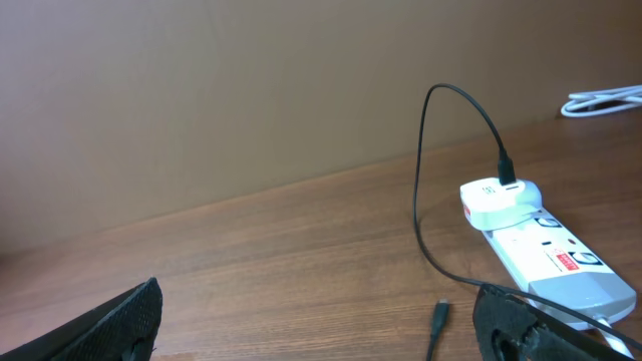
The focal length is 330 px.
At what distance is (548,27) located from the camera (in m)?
0.495

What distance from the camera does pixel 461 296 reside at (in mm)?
298

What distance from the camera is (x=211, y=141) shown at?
643 mm

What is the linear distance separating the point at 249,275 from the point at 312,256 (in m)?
0.089

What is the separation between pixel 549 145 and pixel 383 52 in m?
0.289

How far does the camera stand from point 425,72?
0.543m

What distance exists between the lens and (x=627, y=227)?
30.9cm

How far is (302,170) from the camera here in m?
0.652

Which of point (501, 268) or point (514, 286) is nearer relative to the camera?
point (514, 286)

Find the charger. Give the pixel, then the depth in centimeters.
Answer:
[496, 206], 31.5 centimeters

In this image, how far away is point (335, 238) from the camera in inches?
17.50

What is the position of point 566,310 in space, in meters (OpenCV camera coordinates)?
(0.181, 0.096, 0.235)

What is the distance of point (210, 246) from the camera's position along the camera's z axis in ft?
1.769

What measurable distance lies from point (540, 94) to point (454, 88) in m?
0.145

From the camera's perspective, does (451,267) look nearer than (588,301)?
No

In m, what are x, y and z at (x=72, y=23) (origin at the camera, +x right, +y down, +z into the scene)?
(-0.428, -0.273, 0.563)

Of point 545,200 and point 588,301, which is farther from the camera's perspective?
point 545,200

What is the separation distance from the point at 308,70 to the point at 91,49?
0.395 m
